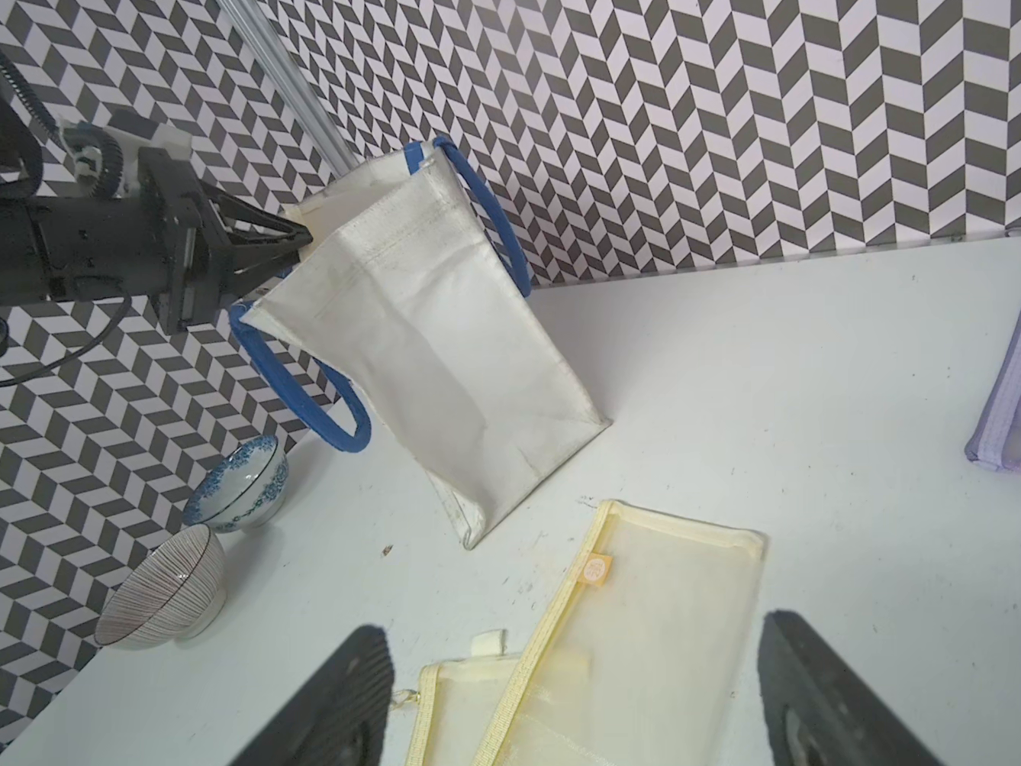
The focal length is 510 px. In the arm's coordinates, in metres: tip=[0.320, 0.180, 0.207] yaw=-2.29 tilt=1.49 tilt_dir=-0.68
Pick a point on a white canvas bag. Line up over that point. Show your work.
White canvas bag: pixel (447, 354)
Spot straight below the gripper: below the picture
Offset right in the picture ≈ -0.104 m
Offset up in the picture ≈ 0.257 m
Picture right, in the arm's axes = (cos(yaw), sin(yaw)) = (cos(-2.29), sin(-2.29)) = (-0.659, -0.752)
Picture up, in the arm's axes = (-sin(yaw), cos(yaw)) = (0.752, -0.659)
Move = offset right × picture right + offset up × picture up = -0.104 × (-0.659, -0.752) + 0.257 × (0.752, -0.659) = (0.262, -0.091) m
Target = tip + move = (0.320, 0.180) + (0.262, -0.091) = (0.582, 0.089) m
Distance to move = √(0.262² + (-0.091)²) = 0.277 m
Lined up before moving (within 0.02 m)? 0.277 ≥ 0.02, so no
